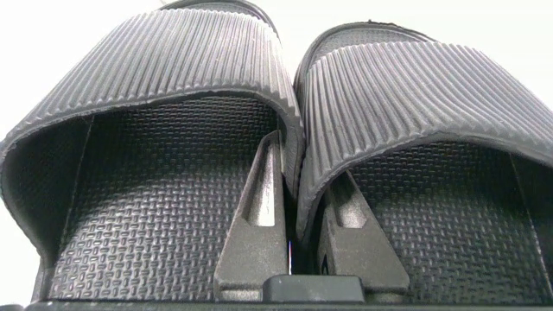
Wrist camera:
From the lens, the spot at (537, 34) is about 43.6 centimetres away.
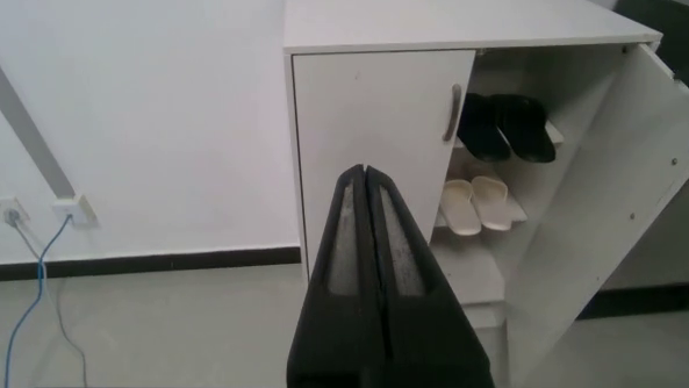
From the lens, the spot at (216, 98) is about 94.2 centimetres away.
